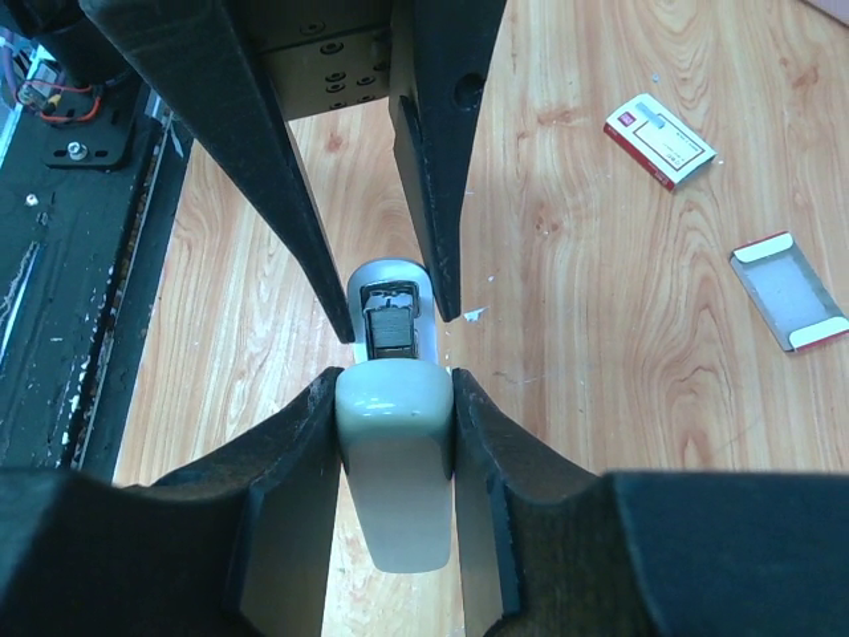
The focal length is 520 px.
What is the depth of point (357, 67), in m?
0.15
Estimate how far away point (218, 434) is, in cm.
33.1
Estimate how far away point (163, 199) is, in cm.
40.7
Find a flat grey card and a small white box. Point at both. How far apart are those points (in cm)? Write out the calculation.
Flat grey card: pixel (789, 292), depth ≈ 31.9 cm
Small white box: pixel (659, 138), depth ≈ 35.5 cm
Offset in the image plane ≈ 12.6 cm
Depth offset = 35.5 - 31.9 = 3.6 cm
Straight-line distance = √(offset in the image plane² + depth offset²) = √(12.6² + 3.6²) = 13.1 cm
